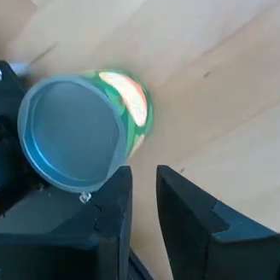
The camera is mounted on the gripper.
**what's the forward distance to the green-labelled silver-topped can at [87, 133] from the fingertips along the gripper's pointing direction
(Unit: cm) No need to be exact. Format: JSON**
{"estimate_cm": 5}

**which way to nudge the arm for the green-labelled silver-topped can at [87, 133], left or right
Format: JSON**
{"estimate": "left"}

